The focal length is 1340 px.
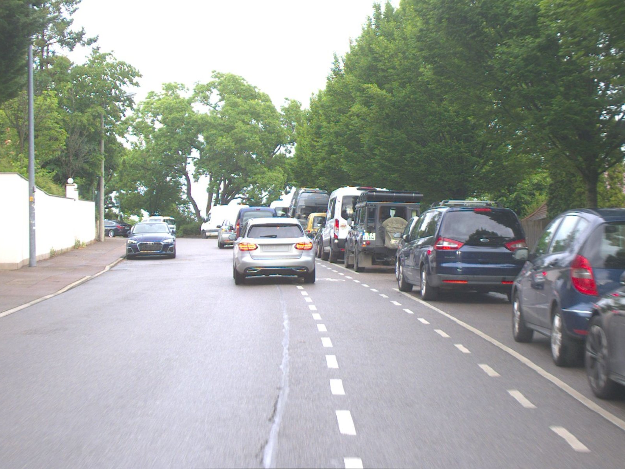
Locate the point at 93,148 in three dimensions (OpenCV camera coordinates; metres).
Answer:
(-12.59, -4.91, 76.63)

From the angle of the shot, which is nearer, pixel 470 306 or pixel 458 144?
pixel 470 306

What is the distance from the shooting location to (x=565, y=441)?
356 inches

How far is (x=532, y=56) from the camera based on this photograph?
2227 centimetres

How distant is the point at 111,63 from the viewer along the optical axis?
3077 inches

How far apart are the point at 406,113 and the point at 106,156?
40.5 metres

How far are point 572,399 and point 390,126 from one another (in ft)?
88.9

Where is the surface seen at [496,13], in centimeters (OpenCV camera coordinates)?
(314, -375, 2290)

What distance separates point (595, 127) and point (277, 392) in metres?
12.6

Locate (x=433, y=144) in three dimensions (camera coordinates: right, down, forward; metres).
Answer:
(3.43, -2.54, 37.93)

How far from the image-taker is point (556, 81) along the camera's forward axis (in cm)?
2599

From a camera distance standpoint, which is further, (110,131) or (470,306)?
(110,131)

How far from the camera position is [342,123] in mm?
47798

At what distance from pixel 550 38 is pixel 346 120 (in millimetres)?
23605

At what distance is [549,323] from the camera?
1443cm

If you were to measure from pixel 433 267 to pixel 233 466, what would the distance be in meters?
16.3

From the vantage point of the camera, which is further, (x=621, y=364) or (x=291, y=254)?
(x=291, y=254)

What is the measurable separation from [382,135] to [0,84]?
11315 millimetres

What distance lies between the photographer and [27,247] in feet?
132

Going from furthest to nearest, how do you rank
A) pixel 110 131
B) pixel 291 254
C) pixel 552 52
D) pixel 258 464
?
pixel 110 131, pixel 291 254, pixel 552 52, pixel 258 464

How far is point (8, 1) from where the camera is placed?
3566 centimetres

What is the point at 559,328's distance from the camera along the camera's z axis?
14.0m

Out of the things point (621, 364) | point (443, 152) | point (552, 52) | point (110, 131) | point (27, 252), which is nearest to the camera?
point (621, 364)
